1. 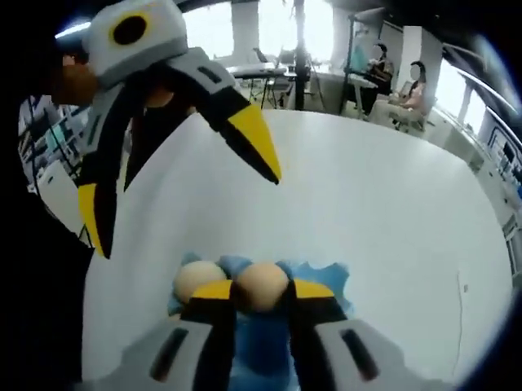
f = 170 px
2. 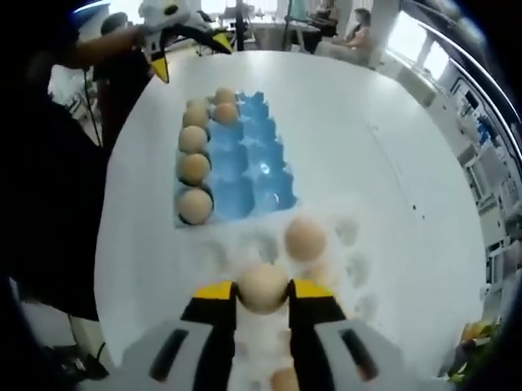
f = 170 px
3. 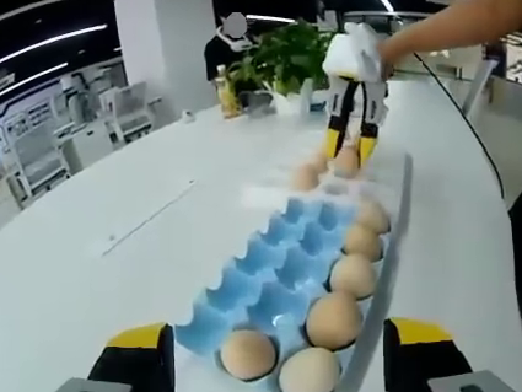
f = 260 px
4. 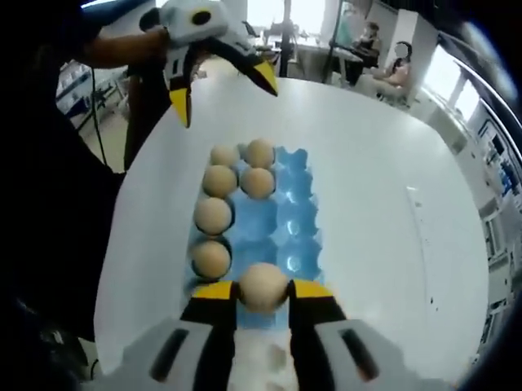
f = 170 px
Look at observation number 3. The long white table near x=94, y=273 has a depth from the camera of 317 mm.
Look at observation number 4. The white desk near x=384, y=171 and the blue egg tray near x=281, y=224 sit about 258 mm from each other.
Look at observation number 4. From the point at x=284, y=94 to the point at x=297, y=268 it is 440 mm.
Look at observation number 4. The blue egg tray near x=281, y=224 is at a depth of 189 mm.
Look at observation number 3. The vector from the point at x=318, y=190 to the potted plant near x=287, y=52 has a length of 530 mm.
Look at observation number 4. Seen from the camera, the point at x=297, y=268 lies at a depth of 173 mm.
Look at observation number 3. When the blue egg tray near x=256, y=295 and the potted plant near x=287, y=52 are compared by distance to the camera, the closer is the blue egg tray.
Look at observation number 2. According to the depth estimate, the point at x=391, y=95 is 428 mm from the camera.
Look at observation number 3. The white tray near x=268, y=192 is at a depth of 382 mm.
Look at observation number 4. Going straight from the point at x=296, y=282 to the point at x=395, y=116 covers 679 mm.
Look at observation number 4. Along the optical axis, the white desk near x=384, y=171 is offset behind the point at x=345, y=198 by 37 mm.
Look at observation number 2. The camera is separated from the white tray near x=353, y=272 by 160 mm.
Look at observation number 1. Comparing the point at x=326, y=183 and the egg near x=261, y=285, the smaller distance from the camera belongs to the egg near x=261, y=285.
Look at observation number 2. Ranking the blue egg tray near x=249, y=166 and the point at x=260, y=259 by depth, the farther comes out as the blue egg tray near x=249, y=166.
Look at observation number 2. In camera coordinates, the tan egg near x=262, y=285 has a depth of 102 mm.
